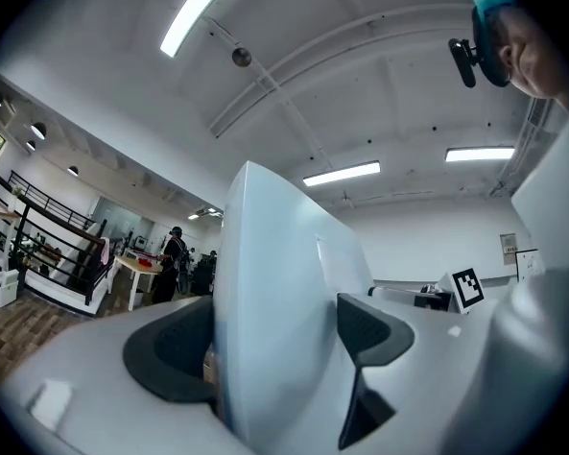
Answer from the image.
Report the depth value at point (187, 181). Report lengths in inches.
79.3 in.
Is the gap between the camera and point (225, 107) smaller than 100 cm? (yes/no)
No.
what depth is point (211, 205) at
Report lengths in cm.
243.1 cm.
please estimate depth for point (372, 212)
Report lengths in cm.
311.8 cm.
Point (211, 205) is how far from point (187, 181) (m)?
0.598 m.
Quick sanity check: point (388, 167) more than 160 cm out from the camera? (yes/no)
Yes.
